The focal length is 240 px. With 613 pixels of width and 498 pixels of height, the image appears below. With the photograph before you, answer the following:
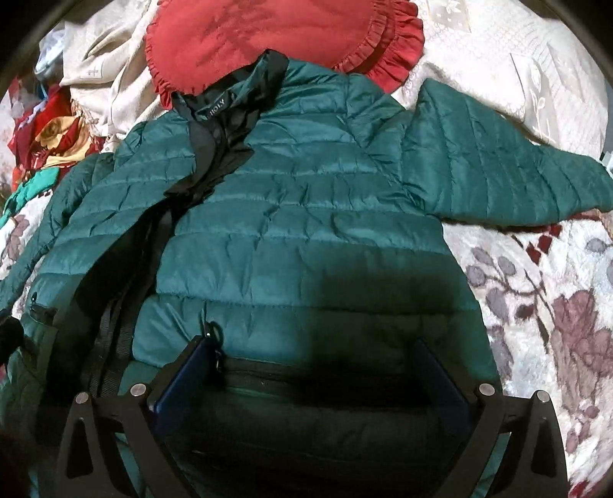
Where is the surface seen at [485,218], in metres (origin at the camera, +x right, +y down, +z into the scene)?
(0.167, -0.051, 0.175)

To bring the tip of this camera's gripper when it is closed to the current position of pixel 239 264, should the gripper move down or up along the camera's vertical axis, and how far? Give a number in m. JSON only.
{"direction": "up", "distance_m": 0.040}

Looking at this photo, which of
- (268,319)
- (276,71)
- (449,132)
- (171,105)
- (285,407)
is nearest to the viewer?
(285,407)

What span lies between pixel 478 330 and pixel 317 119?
0.255 m

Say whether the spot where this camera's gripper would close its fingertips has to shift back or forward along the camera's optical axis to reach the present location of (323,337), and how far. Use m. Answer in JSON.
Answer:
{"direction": "back", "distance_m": 0.028}

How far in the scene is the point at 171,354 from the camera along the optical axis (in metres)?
0.095

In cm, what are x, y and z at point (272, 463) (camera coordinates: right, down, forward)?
(-1.4, 7.5, 6.9)

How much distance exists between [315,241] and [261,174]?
0.110 metres

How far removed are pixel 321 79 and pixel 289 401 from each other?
31.9 centimetres

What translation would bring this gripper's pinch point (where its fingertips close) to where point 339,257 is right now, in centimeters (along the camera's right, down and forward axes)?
(1.6, -4.4, 0.2)

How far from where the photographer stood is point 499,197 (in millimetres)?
169

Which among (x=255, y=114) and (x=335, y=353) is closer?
(x=335, y=353)

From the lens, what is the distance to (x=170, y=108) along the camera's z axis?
285mm

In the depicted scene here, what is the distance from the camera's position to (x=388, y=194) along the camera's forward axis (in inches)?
7.17

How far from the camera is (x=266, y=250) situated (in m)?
0.133

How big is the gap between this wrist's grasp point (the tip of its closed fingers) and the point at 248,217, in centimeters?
9.1

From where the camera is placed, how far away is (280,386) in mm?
89

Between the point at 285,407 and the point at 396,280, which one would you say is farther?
the point at 396,280

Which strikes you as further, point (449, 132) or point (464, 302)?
point (449, 132)

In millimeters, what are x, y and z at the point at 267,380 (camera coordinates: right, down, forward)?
(-17, 45, 90)

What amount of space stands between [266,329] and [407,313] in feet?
0.225

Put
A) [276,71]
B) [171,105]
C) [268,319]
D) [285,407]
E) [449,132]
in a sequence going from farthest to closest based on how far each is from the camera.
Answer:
1. [171,105]
2. [276,71]
3. [449,132]
4. [268,319]
5. [285,407]

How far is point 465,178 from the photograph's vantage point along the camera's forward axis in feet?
0.548

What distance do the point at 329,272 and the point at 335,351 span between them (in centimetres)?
4.2

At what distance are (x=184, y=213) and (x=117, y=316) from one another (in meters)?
0.096

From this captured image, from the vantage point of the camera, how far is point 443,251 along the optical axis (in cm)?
14.2

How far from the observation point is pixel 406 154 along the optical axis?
184 millimetres
